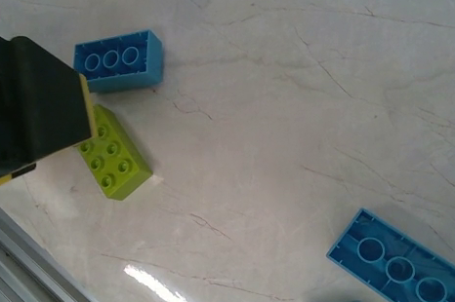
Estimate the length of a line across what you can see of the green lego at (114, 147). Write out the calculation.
Real size ≈ 3.6 cm
Endpoints: (87, 165), (130, 137)
Size in the image = √((130 - 87)² + (165 - 137)²) = 51 px
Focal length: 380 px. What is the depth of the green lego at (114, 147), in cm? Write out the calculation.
Depth = focal length × real size / size in the image = 380 × 3.6 / 51 = 26.8 cm
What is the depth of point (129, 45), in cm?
27.1
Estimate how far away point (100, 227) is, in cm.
28.4
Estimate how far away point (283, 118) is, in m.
0.240
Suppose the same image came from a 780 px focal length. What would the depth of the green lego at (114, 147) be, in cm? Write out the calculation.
Depth = focal length × real size / size in the image = 780 × 3.6 / 51 = 55.1 cm
